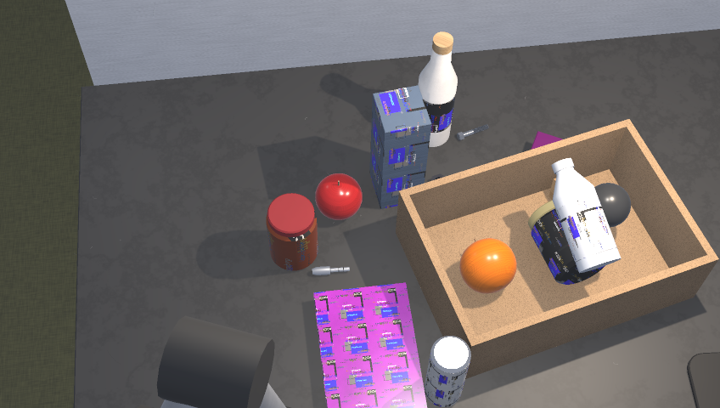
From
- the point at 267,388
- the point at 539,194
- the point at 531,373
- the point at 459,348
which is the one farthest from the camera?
the point at 539,194

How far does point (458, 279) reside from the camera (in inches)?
59.52

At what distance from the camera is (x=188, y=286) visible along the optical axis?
1.50 m

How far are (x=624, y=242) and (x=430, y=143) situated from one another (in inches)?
13.59

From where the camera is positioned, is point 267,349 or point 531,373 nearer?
point 267,349

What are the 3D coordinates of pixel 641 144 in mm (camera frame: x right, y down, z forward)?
(424, -90, 1504)

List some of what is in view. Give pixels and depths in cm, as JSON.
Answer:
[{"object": "bottle", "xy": [582, 218], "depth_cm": 138.6}, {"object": "box", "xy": [398, 143], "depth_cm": 143.3}]

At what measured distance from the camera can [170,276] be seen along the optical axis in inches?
59.49

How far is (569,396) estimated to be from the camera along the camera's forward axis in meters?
1.42

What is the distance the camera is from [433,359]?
1305 mm

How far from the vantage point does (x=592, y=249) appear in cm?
137.8

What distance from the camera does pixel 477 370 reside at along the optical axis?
141.7 centimetres

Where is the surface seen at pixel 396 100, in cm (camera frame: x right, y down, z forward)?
(5.2, -14.8, 143.2)

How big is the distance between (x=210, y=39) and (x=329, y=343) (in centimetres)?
67.2

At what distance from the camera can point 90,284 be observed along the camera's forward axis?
4.930ft

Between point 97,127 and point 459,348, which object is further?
point 97,127

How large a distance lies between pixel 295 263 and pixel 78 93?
5.267 feet

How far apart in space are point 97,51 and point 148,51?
0.09 m
